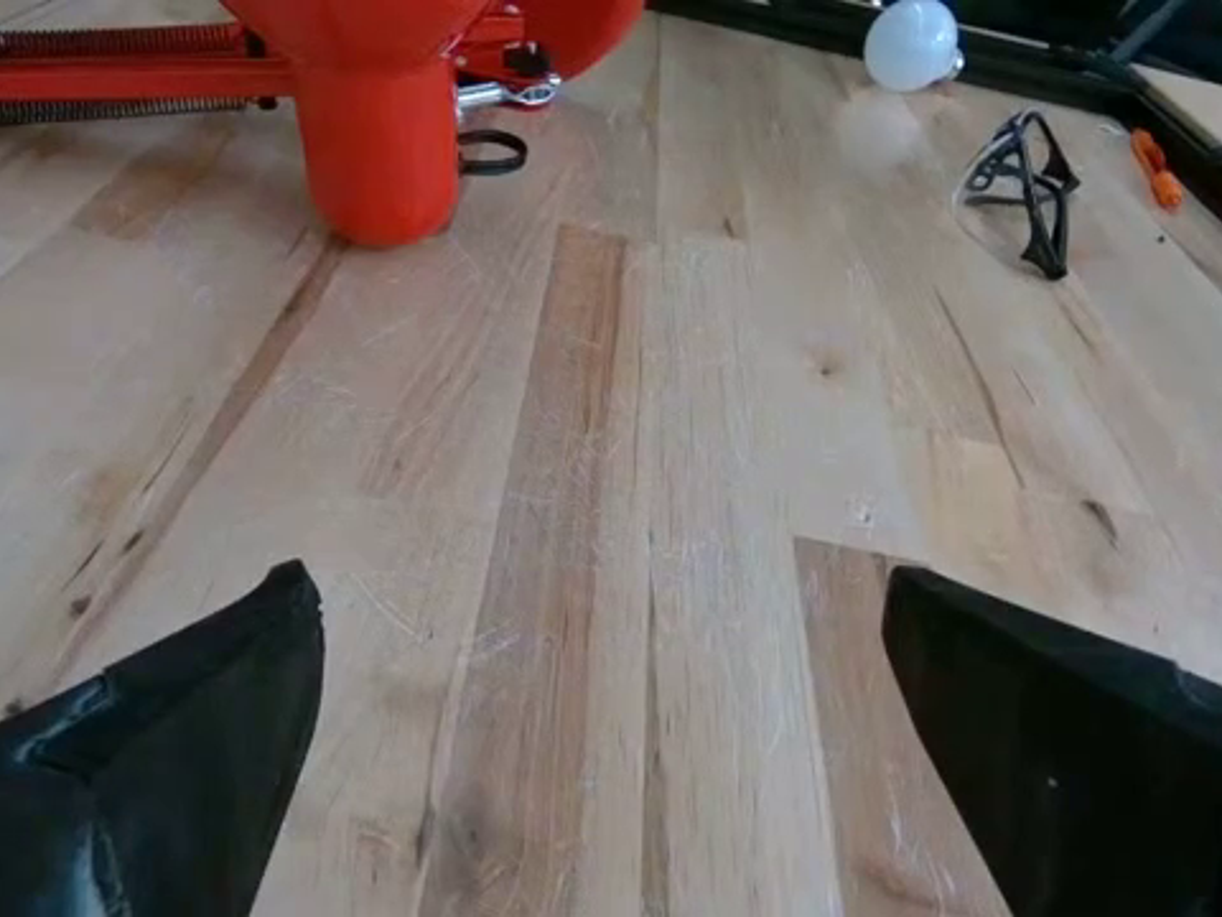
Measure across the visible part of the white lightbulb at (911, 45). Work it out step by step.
Real size ≈ 5.8 cm
Edge pixels: (864, 45), (955, 45)
Size in pixels = 955 - 864 = 91 px
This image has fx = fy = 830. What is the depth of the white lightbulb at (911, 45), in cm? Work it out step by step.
Distance = focal length × real size / size in pixels = 830 × 5.8 / 91 = 52.9 cm
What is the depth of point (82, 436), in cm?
22.9
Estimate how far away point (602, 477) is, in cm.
25.2
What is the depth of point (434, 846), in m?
0.168
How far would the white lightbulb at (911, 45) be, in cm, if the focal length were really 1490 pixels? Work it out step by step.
Distance = focal length × real size / size in pixels = 1490 × 5.8 / 91 = 95.0 cm
